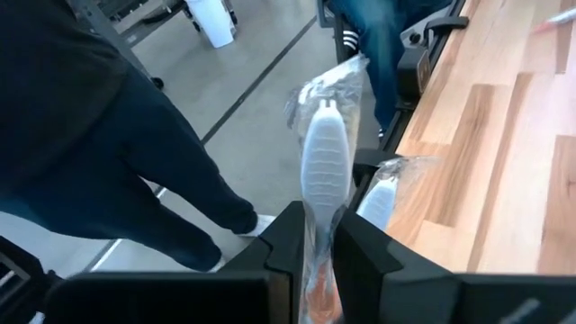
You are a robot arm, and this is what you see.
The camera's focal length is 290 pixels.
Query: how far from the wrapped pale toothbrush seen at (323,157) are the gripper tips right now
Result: The wrapped pale toothbrush seen at (323,157) is located 3.0 cm from the end effector's fingertips.
